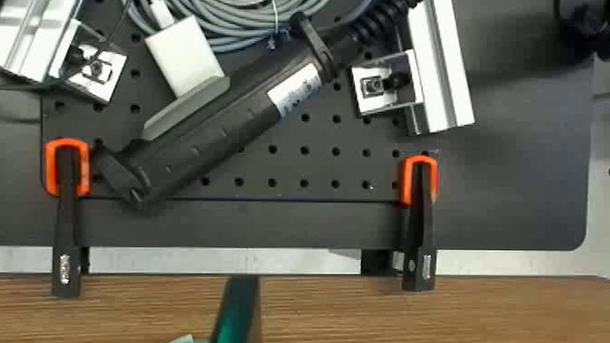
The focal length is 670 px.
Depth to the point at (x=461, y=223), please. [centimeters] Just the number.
56
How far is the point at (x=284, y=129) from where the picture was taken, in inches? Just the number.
21
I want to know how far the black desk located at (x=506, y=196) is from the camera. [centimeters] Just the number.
57
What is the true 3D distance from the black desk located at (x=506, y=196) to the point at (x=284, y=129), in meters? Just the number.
0.20
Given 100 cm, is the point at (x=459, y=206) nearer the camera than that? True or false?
True.
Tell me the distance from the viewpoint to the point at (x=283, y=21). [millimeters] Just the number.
517
